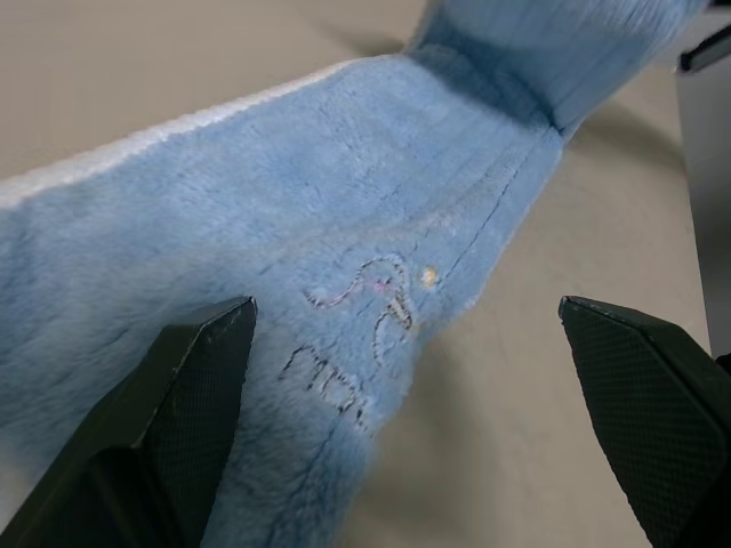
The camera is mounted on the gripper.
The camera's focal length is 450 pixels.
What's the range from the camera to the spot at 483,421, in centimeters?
It's about 13.5 cm away.
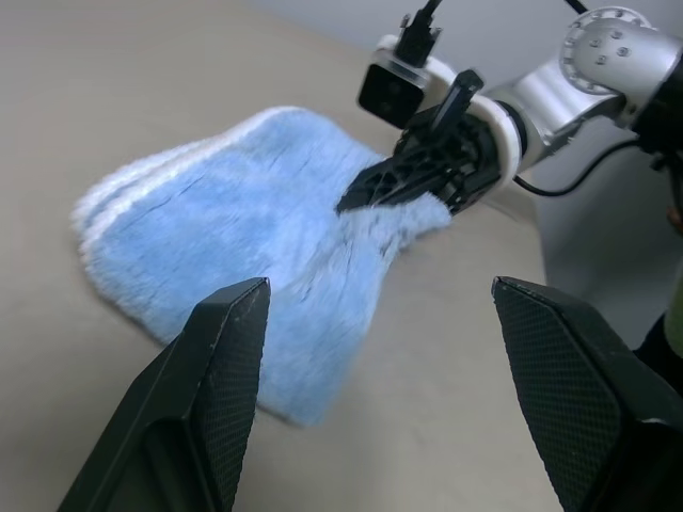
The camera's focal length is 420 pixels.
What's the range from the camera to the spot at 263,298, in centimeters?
It's about 10.2 cm away.
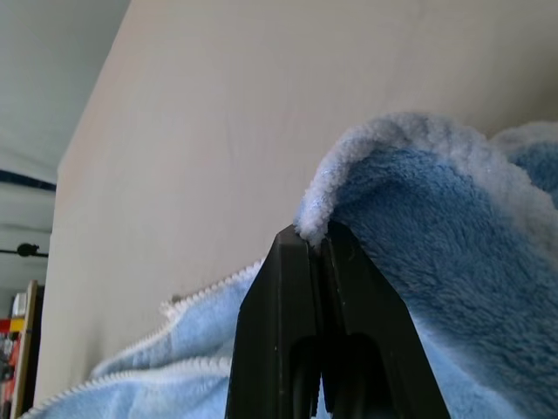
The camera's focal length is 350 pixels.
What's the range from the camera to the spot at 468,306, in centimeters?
It's about 7.9 cm away.
